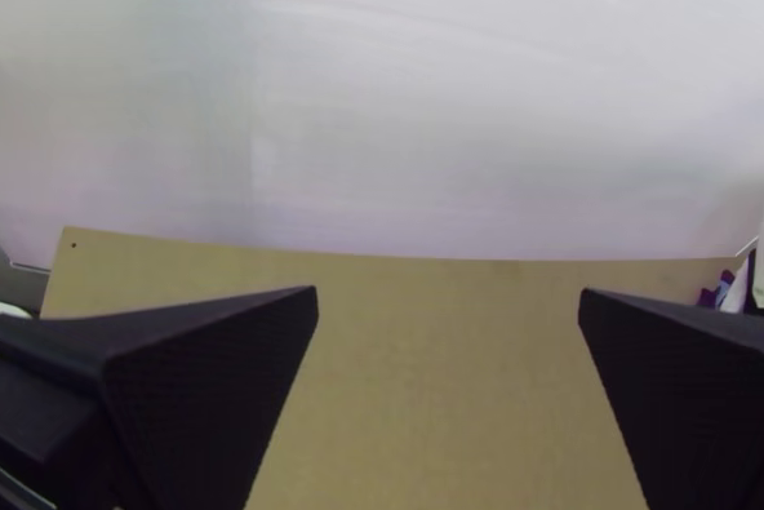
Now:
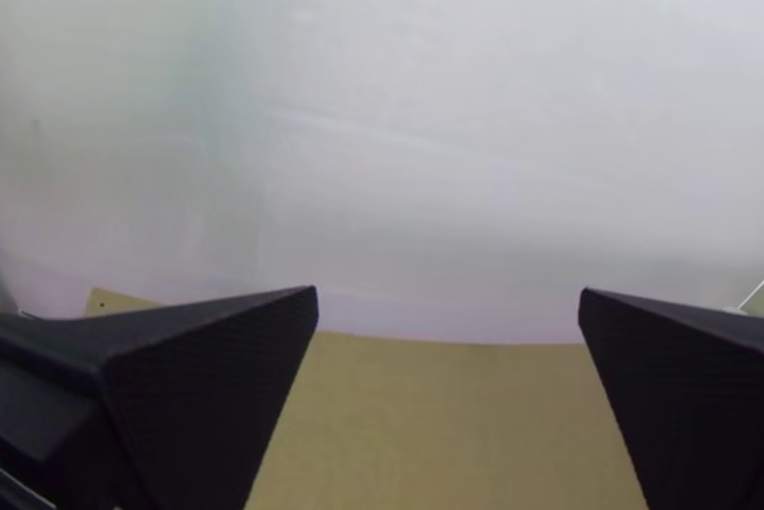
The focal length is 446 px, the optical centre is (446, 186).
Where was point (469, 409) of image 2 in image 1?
[493, 340]
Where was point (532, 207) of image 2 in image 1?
[561, 103]
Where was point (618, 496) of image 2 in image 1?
hidden
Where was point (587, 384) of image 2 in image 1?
hidden
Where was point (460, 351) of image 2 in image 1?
[481, 271]
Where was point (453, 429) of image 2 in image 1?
[476, 363]
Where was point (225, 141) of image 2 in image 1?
[197, 42]
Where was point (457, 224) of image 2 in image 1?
[475, 123]
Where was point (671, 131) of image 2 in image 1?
[716, 22]
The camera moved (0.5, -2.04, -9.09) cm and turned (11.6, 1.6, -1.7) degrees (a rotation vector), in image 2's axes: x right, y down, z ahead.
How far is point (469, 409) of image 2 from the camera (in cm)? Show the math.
Same point in image 1: (493, 340)
Lens distortion: too large to triangulate
Depth ≈ 56.6 cm
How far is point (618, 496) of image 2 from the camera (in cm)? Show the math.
Same point in image 1: hidden, so can't triangulate
Depth ≈ 50.4 cm
